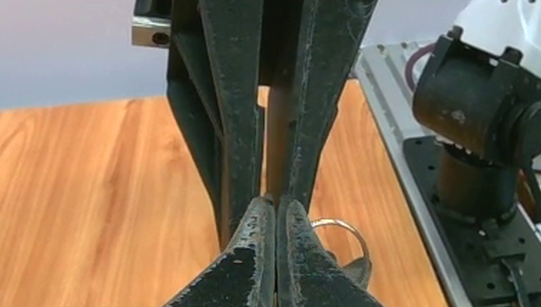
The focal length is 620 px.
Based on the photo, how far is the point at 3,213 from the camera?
0.548m

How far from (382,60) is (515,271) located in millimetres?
351

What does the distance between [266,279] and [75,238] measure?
0.454 meters

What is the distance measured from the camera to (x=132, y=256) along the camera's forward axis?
0.498 m

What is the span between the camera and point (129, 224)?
1.731 ft

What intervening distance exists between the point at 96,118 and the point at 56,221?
164 mm

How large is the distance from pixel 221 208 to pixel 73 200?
41.3 centimetres

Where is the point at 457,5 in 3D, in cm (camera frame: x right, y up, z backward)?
(23.2, 18.4, -75.9)

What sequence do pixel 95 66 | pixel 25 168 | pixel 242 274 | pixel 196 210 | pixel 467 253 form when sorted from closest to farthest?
pixel 242 274 < pixel 467 253 < pixel 196 210 < pixel 25 168 < pixel 95 66

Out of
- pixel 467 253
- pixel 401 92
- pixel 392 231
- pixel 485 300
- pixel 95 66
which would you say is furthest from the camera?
pixel 95 66

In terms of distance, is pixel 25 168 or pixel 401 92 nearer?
pixel 25 168

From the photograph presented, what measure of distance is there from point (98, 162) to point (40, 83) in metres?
0.213

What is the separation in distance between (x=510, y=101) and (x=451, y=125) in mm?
45

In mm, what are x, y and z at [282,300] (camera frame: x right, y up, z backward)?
(2, -21, -88)

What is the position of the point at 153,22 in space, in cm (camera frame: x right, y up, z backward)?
(-3.9, 4.4, -20.6)

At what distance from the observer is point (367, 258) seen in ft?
1.571

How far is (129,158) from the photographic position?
1.987 feet

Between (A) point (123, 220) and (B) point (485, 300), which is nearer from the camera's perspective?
(B) point (485, 300)

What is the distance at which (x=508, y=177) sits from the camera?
1.534 ft

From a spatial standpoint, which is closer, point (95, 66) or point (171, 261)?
point (171, 261)

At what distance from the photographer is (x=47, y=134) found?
25.52 inches

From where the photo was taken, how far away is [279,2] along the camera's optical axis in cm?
17.1

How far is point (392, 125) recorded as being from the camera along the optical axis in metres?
0.626
